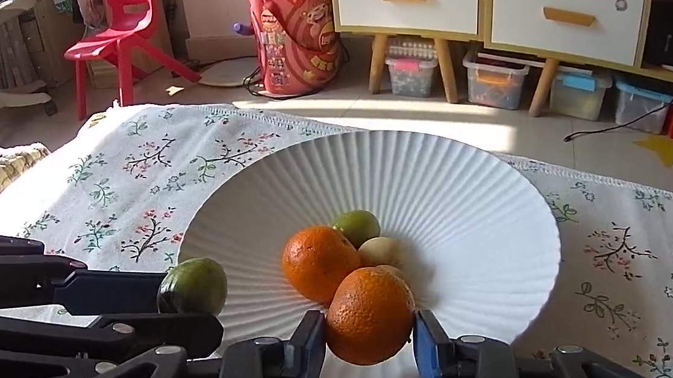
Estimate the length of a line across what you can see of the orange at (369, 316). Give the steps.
True size ≈ 3.1 cm
Opposite edges: (363, 364), (377, 268)
Apparent size = √((377 − 363)² + (364 − 268)²) = 97 px
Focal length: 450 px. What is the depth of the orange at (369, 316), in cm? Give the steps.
Depth = focal length × true size / apparent size = 450 × 3.1 / 97 = 14.4 cm
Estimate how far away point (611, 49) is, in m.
0.879
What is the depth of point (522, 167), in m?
0.351
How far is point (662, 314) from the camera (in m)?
0.228
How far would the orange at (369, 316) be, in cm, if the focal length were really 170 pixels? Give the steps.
Depth = focal length × true size / apparent size = 170 × 3.1 / 97 = 5.4 cm
